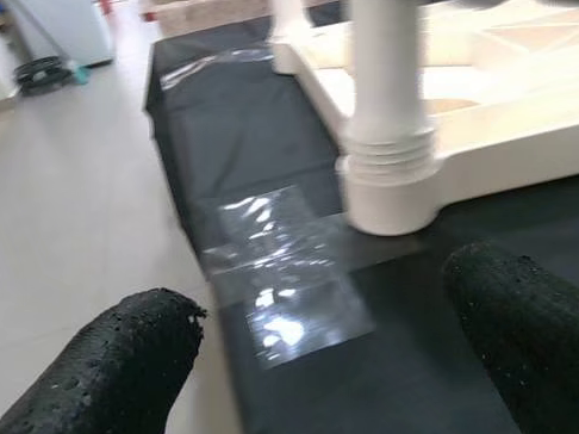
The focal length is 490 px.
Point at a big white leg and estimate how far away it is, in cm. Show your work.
Pixel: (280, 37)
Endpoints: (273, 22), (308, 19)
Apparent size = sqrt((308 - 273)^2 + (22 - 19)^2) = 35 px
Physical size ≈ 3.7 cm
Distance = focal length * physical size / apparent size = 490 * 3.7 / 35 = 51.8 cm
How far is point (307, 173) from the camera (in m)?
0.35
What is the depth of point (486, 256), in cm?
9.2
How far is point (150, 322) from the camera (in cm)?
8.4
